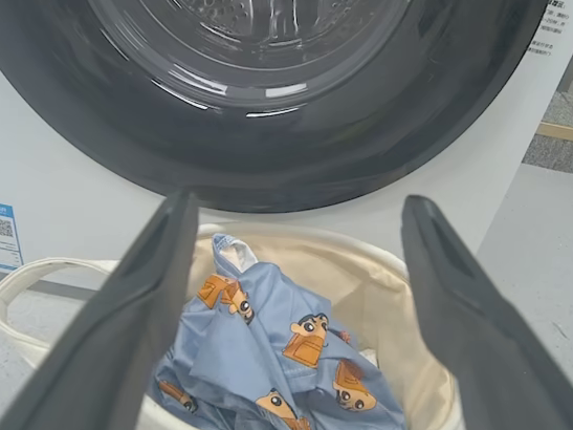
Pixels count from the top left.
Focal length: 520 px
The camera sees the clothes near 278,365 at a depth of 43.0 centimeters.
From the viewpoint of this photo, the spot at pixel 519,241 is 98.7 centimeters away.
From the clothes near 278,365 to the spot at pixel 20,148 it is 36.7 centimeters.
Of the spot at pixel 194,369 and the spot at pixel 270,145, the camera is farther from the spot at pixel 270,145.
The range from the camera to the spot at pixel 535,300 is 86.5 centimeters.
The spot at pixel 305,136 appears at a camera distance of 49.0 centimeters.
